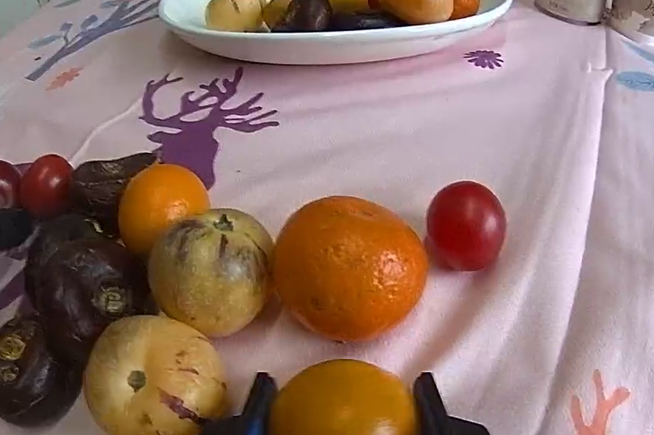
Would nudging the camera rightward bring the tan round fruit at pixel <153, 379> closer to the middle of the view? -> No
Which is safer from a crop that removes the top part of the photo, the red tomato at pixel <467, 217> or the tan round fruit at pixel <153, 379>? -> The tan round fruit
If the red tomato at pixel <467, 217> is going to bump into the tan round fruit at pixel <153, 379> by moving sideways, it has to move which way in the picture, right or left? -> Left
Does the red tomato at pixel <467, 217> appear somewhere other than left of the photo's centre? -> Yes
